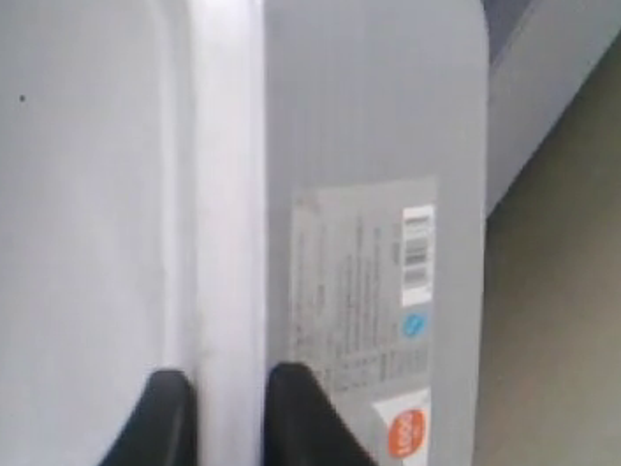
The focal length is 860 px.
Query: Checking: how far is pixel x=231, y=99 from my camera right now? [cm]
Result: 10.9
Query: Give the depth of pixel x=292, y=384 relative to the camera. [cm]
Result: 11.0
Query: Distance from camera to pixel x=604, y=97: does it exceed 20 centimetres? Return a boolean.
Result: true
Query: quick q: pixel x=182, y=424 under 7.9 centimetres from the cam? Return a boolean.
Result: false
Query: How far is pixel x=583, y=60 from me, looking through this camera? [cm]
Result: 24.4
